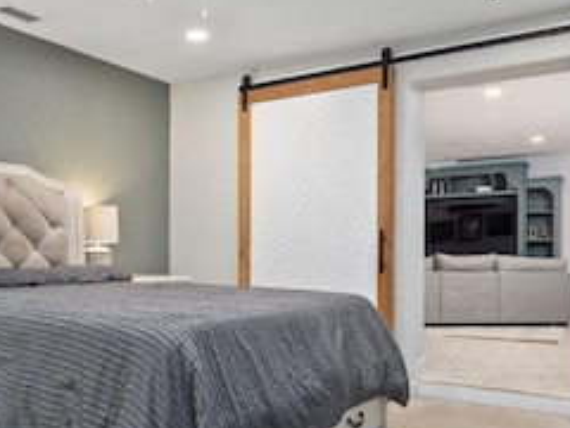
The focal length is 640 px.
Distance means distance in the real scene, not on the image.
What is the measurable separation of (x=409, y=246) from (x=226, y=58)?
2007 mm

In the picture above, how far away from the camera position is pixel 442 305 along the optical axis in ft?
27.3

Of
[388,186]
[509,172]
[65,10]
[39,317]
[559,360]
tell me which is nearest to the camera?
[39,317]

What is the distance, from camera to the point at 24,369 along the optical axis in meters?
1.94

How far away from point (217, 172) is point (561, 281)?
5.08 metres

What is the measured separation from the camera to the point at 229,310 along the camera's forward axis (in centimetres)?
225

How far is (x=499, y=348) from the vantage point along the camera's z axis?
21.2 feet

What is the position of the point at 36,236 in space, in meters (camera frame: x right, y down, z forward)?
(-1.65, 0.15, 4.02)

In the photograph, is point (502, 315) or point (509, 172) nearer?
point (502, 315)

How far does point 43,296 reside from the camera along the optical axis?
2.75 meters

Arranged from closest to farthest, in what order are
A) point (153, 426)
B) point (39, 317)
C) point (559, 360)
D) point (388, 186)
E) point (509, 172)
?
point (153, 426) < point (39, 317) < point (388, 186) < point (559, 360) < point (509, 172)

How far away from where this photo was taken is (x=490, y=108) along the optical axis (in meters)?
7.68

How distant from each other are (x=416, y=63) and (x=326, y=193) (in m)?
1.12

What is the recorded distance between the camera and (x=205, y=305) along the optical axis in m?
2.40

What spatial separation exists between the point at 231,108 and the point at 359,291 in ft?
6.21

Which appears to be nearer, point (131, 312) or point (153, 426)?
point (153, 426)

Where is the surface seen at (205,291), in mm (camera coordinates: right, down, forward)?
(-411, 392, 3134)

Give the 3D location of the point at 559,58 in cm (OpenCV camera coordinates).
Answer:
(166, -95, 421)

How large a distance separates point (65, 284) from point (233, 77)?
257cm

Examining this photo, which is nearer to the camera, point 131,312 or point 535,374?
point 131,312

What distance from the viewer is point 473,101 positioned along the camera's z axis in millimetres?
7327

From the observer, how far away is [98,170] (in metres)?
4.87

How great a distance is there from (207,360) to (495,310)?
23.3 ft
